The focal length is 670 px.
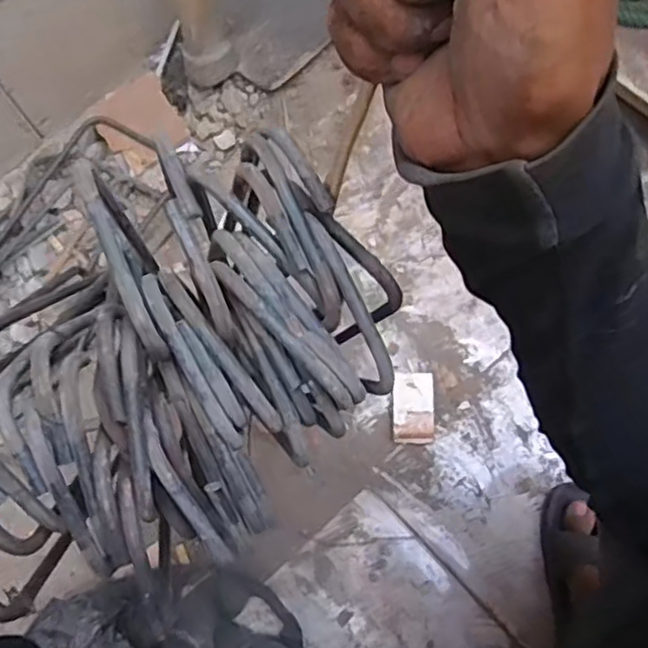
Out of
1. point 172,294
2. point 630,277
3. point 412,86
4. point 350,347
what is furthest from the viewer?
point 350,347

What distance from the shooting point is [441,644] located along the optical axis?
27.24 inches

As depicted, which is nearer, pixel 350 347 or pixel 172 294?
pixel 172 294

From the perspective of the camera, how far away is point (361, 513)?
74.9 cm

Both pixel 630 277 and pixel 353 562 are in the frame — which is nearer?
pixel 630 277

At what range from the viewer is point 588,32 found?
17.4 centimetres

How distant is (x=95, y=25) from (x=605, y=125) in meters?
0.822

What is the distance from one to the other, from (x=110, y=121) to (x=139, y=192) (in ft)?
0.313

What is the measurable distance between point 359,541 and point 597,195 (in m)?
0.604

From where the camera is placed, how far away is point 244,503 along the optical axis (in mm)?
338

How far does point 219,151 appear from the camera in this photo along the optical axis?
2.971 feet

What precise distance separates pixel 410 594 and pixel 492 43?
658 mm

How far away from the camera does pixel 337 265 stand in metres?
0.309

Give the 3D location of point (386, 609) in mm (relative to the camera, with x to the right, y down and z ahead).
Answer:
(69, 316, 712)

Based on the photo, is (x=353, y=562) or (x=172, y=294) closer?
(x=172, y=294)

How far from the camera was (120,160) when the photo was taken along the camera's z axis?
2.959 ft

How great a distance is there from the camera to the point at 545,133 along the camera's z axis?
7.56 inches

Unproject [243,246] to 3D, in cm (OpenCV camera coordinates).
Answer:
(-3.7, -3.5, 31.7)

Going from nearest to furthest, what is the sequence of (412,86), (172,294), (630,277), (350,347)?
(412,86)
(630,277)
(172,294)
(350,347)

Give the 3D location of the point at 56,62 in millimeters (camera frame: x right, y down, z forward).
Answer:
(-329, -319, 864)

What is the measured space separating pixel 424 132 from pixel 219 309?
0.425ft

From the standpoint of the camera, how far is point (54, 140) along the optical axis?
0.928 metres

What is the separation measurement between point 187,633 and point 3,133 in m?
0.651
